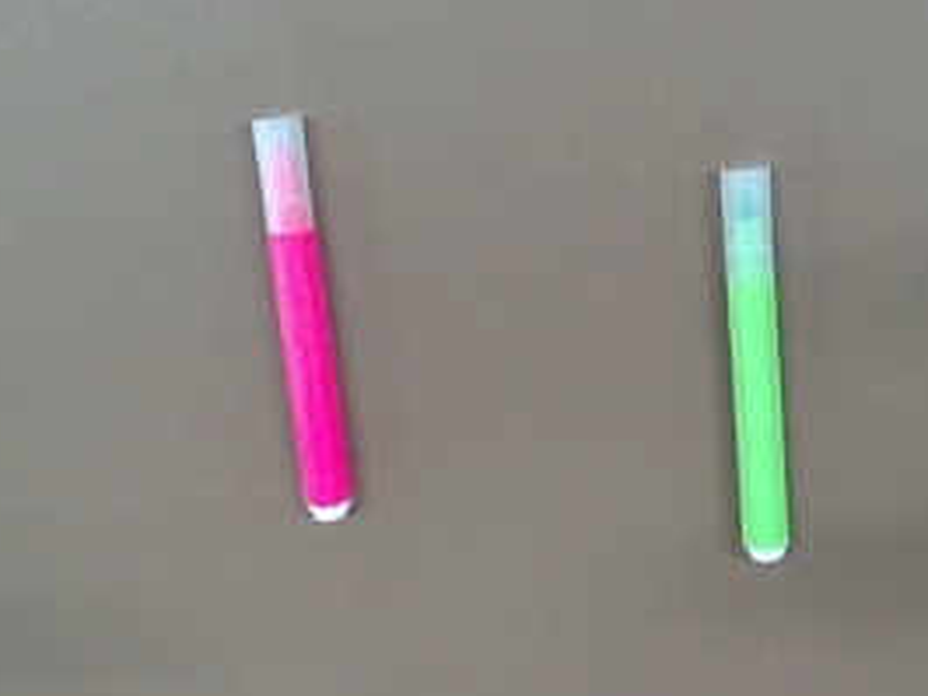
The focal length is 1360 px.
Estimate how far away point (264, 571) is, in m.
0.48
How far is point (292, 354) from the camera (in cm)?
45.0
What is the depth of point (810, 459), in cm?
46.5
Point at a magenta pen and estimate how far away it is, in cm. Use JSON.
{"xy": [313, 323], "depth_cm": 44.6}
